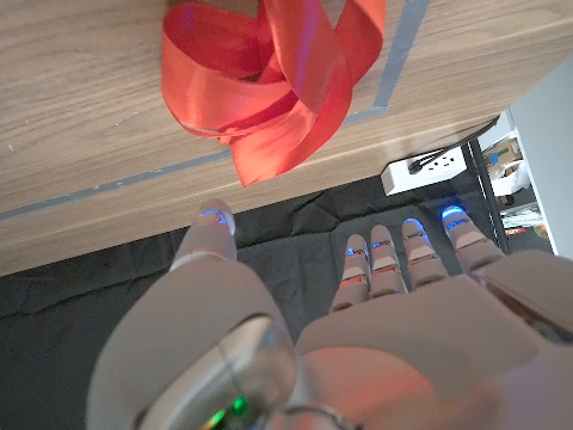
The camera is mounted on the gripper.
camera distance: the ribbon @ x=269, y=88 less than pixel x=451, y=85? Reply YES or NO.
YES.
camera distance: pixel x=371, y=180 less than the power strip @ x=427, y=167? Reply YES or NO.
NO.
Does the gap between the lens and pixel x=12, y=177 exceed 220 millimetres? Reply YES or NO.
YES.
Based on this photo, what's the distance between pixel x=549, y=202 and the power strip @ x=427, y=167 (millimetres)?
Best guess: 1139 millimetres.
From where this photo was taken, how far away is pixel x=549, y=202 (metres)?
Approximately 1.109 metres.
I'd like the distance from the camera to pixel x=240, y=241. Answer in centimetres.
That's 66.9 centimetres.
